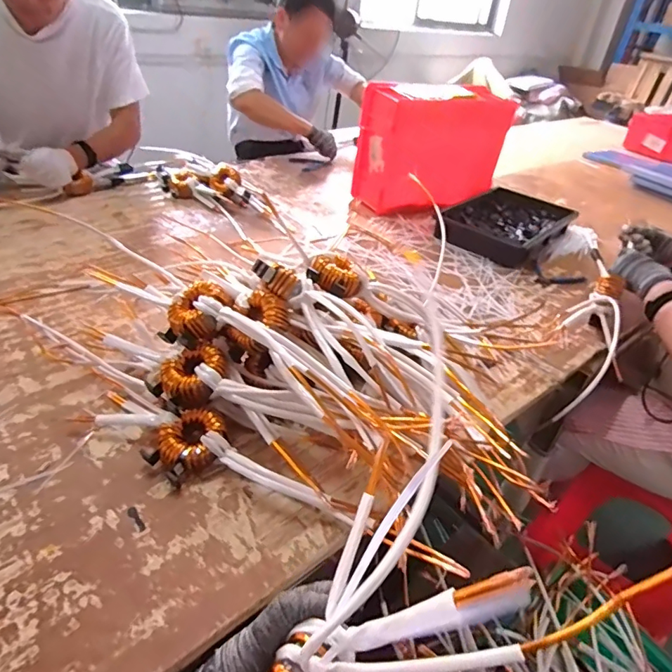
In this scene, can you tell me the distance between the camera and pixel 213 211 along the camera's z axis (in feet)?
3.736

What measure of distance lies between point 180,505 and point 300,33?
149.1 centimetres

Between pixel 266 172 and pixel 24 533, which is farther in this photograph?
pixel 266 172

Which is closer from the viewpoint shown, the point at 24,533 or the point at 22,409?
the point at 24,533

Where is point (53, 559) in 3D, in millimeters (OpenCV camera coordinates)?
(-275, 218, 462)

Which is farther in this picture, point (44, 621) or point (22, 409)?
point (22, 409)

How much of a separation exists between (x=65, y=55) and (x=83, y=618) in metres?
1.183

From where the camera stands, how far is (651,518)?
126.5 centimetres

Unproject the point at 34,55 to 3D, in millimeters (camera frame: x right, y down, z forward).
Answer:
(-665, -620, 1046)

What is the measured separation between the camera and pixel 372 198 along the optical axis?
1.224 metres

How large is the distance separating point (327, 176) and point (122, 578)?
4.021 ft

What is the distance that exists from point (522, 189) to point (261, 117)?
0.849 metres

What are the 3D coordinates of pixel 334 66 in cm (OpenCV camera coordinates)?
(-0.6, -92.7, 163.0)

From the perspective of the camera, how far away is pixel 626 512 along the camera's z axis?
1273 millimetres

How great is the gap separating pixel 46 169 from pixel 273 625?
3.671ft

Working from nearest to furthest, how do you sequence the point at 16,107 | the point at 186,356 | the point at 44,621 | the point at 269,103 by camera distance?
the point at 44,621 < the point at 186,356 < the point at 16,107 < the point at 269,103

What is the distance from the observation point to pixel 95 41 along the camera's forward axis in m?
1.111

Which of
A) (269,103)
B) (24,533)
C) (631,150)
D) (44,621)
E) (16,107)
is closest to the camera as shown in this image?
(44,621)

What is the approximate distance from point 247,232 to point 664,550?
1.337m

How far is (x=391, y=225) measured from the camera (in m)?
1.191

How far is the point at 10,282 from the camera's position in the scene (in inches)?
32.51

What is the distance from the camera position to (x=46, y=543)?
473 millimetres

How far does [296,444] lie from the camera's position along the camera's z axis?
1.995 feet
